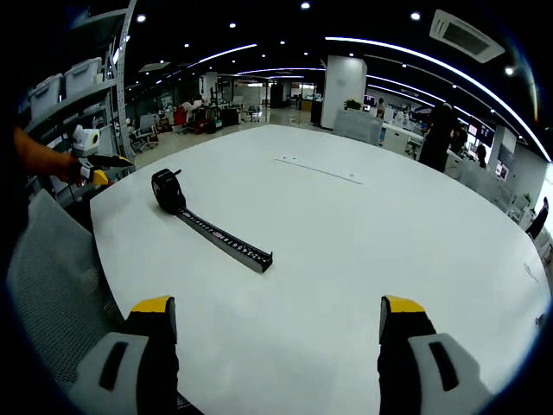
nearest to cam (pixel (206, 291)|pixel (280, 224)): pixel (206, 291)
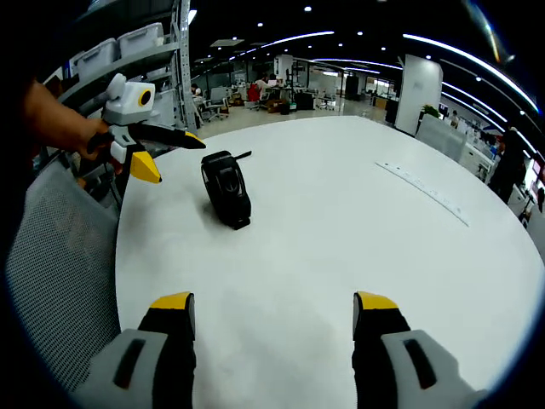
nearest to cam (pixel (265, 244)|pixel (338, 302)): pixel (338, 302)
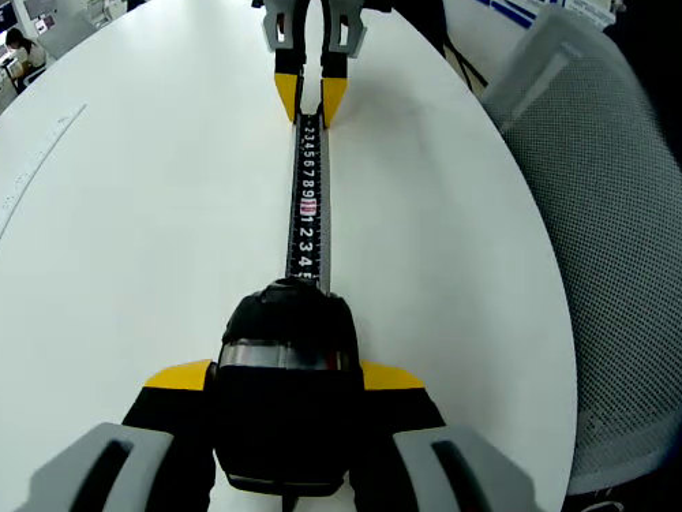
nearest to cam (pixel (468, 343)|pixel (471, 55)): pixel (468, 343)
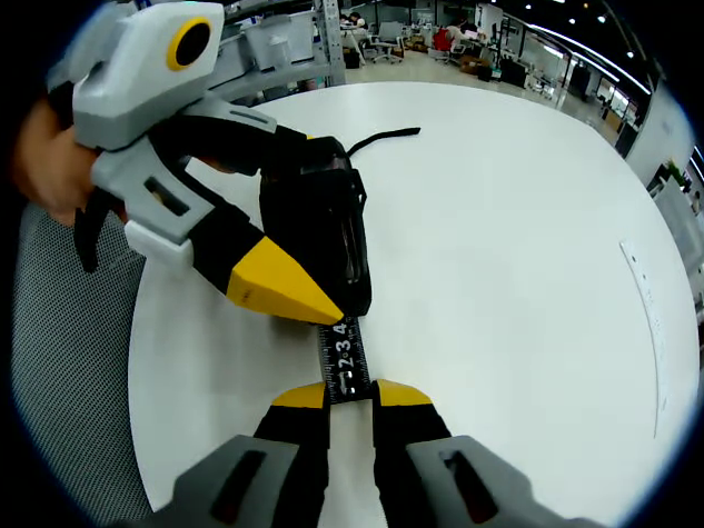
nearest to cam (pixel (355, 474)|pixel (403, 295)): pixel (355, 474)
